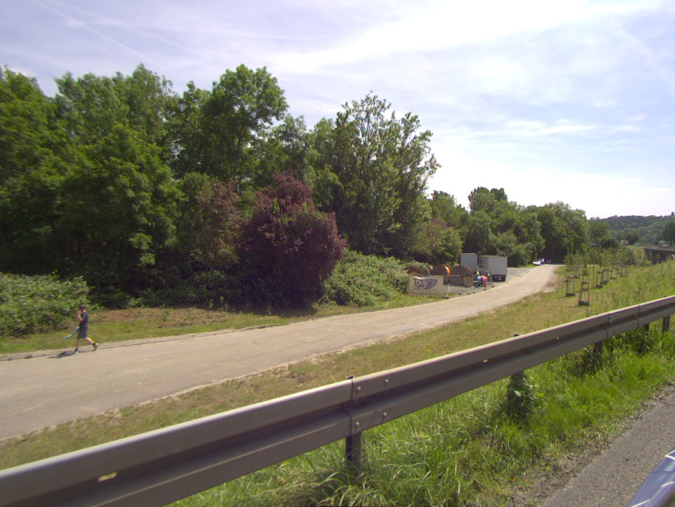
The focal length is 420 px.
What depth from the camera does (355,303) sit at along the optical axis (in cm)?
3018

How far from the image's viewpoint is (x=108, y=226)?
23.6m

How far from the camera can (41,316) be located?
1821cm

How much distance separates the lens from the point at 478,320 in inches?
1008

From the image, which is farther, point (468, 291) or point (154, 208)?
point (468, 291)

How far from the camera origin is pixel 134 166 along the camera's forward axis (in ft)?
78.0

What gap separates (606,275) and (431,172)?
2493 centimetres

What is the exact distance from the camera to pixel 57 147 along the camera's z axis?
3308 cm

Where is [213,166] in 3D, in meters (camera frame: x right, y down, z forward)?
(-14.38, -9.67, 48.67)

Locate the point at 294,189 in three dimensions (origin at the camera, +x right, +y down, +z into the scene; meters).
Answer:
(-2.98, -4.24, 28.96)

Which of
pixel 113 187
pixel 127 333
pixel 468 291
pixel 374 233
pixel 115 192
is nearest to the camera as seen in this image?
pixel 127 333

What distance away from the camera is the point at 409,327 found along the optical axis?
73.8 ft

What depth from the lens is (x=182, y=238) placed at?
2993cm

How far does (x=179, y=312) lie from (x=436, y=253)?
146 feet

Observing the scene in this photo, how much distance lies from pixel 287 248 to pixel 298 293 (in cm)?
436

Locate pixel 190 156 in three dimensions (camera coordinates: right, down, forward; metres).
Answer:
(-13.18, -8.42, 37.77)

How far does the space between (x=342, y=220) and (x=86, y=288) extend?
82.9 feet

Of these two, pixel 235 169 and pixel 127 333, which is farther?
pixel 235 169

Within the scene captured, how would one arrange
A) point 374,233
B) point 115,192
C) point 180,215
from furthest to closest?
point 374,233, point 180,215, point 115,192

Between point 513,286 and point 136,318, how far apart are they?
40443mm

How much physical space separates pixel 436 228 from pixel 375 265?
94.3ft

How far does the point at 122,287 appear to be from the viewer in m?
25.9

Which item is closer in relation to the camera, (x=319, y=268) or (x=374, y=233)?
(x=319, y=268)
